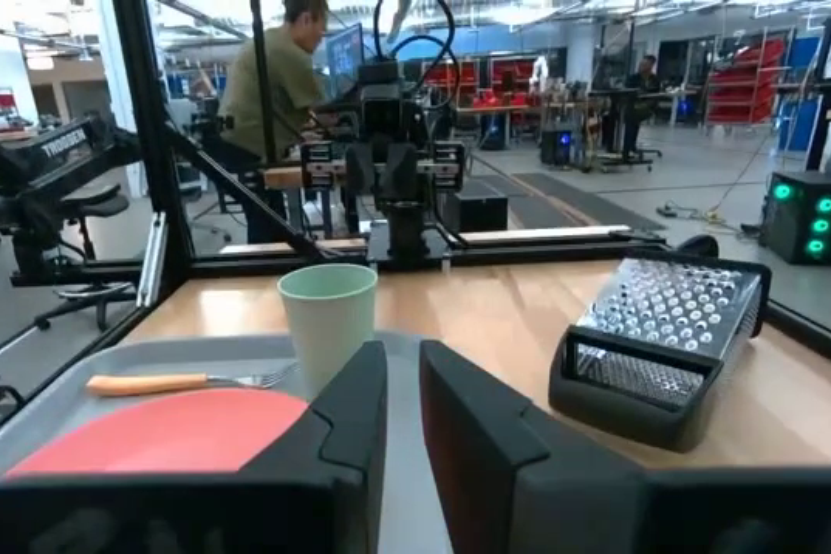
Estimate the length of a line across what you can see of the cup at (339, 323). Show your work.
Physical size ≈ 6.7 cm
Opposite edges: (291, 336), (373, 314)
Apparent size = √((373 - 291)² + (336 - 314)²) = 85 px
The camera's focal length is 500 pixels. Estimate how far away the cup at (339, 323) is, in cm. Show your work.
Depth = focal length × physical size / apparent size = 500 × 6.7 / 85 = 39.4 cm
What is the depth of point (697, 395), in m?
0.34
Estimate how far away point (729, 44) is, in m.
4.92
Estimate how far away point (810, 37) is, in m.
4.51
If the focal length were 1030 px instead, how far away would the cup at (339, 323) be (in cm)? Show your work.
Depth = focal length × physical size / apparent size = 1030 × 6.7 / 85 = 81.2 cm
